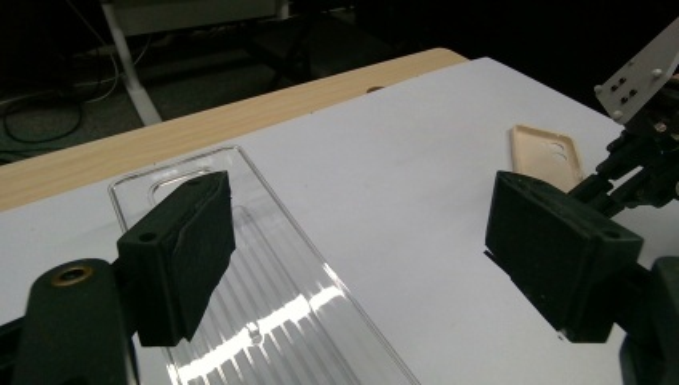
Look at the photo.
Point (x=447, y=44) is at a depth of 133.0 centimetres.
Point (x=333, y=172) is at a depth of 38.3 centimetres.
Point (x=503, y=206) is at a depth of 9.3 centimetres.
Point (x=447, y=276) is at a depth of 30.6 centimetres.
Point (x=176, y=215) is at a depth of 7.5 centimetres.
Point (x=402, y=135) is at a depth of 44.5 centimetres.
